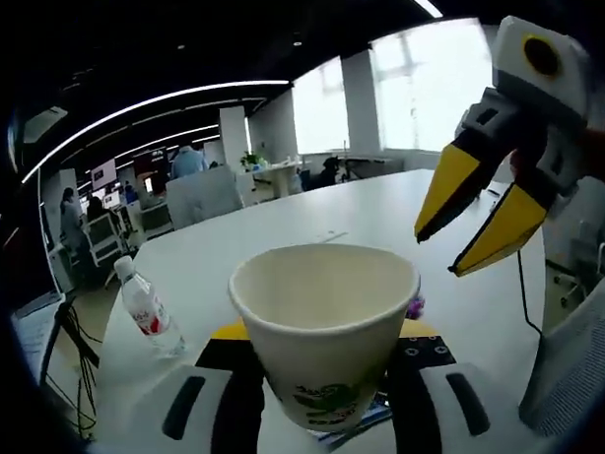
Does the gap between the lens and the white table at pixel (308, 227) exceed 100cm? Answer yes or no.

No

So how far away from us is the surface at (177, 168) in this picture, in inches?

82.1in

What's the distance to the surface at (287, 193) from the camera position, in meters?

3.951m

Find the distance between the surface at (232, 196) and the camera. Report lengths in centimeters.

125.1cm

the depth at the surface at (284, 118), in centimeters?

467.3cm

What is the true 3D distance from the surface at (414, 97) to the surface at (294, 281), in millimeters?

2858mm

